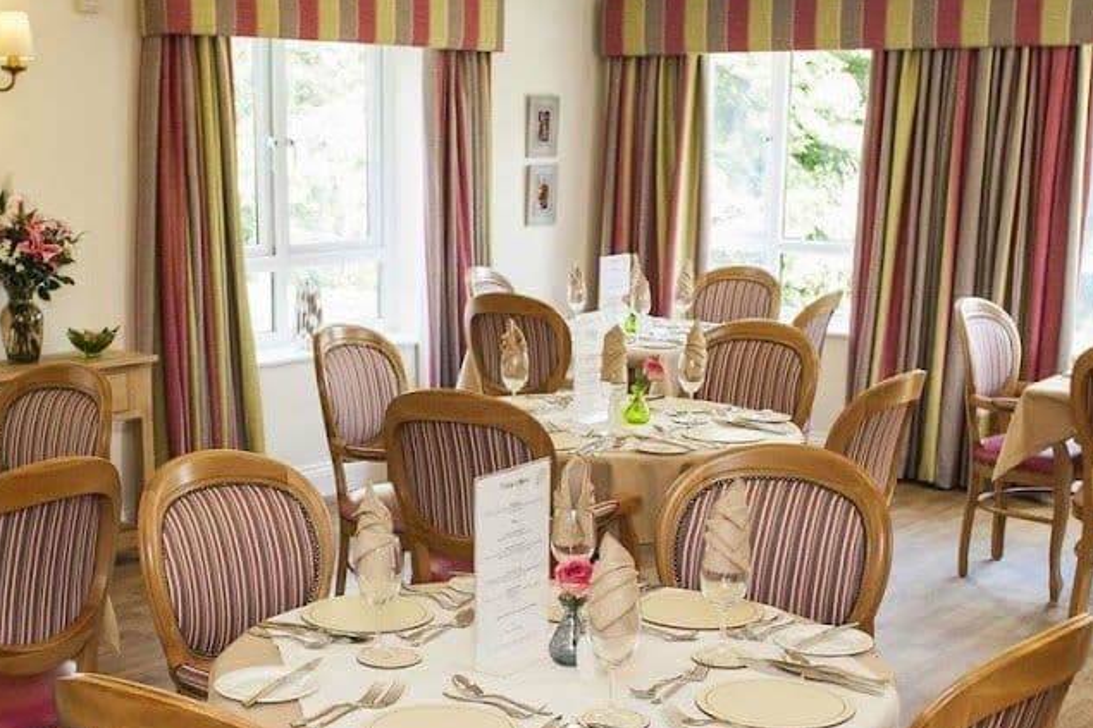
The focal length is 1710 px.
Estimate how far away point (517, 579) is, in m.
2.79
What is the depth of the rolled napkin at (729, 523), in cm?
296.5
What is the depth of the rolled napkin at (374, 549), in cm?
307.6
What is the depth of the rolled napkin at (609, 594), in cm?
263.5
